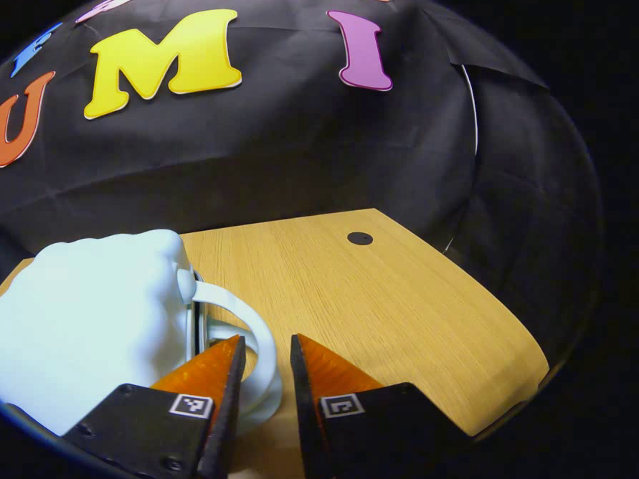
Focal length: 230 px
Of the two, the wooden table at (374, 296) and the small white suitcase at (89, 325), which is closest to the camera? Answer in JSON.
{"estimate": "small white suitcase"}

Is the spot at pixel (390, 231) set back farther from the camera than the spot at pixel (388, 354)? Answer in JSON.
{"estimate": true}

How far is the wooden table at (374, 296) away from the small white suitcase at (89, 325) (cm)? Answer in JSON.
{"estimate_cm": 34.0}

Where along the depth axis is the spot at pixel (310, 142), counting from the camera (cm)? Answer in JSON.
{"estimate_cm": 45.9}

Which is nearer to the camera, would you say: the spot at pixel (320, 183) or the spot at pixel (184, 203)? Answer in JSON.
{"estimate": "spot at pixel (184, 203)"}

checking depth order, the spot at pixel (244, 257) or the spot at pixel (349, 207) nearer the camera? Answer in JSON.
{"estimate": "spot at pixel (244, 257)"}

